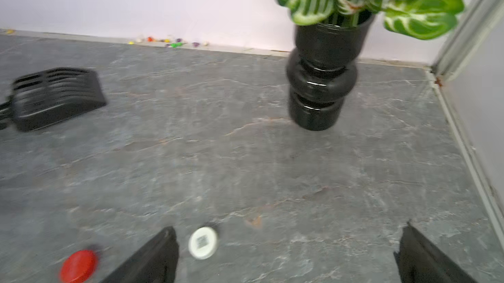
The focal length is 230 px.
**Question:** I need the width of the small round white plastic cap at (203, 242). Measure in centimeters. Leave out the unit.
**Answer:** 3.5

